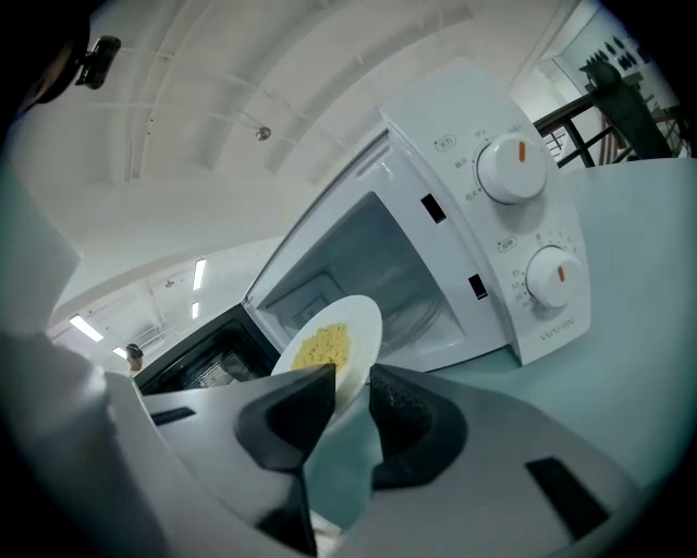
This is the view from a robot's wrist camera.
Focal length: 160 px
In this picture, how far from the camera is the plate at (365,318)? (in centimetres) 13.7 cm
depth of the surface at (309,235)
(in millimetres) 177 mm
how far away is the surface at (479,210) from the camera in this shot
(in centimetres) 8.6 cm
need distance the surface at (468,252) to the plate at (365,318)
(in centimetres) 10.5 cm
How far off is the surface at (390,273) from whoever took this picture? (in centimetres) 44.7 cm
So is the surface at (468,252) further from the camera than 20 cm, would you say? no
